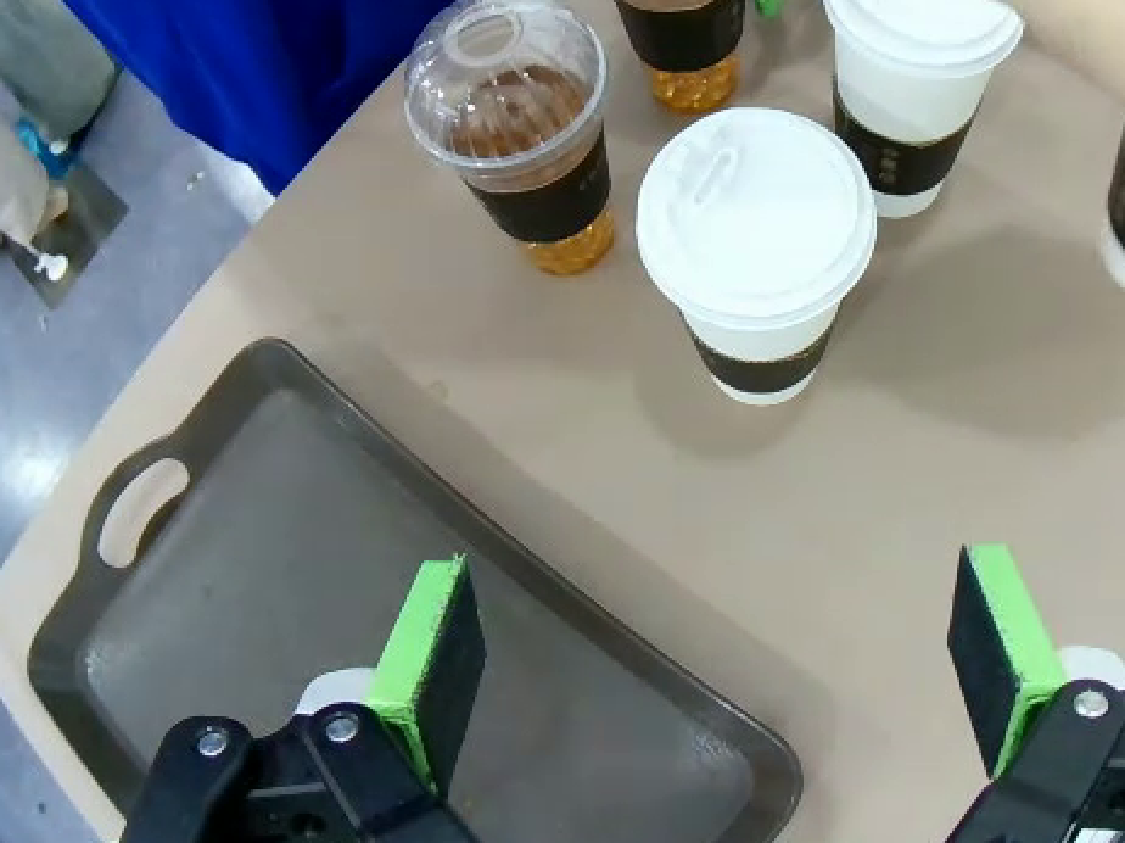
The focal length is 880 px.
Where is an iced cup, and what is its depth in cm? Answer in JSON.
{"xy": [507, 74], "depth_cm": 35.0}
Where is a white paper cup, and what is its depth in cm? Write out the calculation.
Location: (756, 227)
Edge pixels: (641, 197), (844, 293)
Size in pixels = √((844 - 641)² + (293 - 197)²) = 225 px
Actual size ≈ 8.2 cm
Distance from the camera = focal length · actual size / size in pixels = 880 · 8.2 / 225 = 32.1 cm
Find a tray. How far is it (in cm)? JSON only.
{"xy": [269, 578], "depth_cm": 44.9}
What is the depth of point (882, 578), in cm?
41.9
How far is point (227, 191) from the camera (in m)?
1.61
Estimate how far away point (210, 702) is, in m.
0.42
